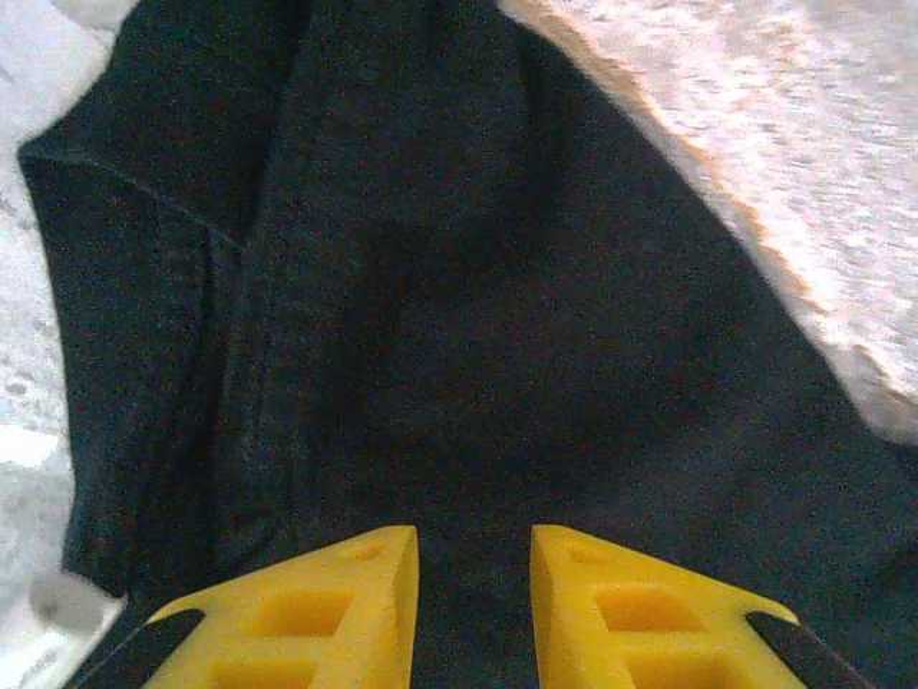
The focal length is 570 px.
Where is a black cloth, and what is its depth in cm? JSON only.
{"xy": [380, 279], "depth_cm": 10.9}
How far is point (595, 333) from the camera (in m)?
0.13
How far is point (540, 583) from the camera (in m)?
0.08
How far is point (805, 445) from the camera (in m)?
0.16
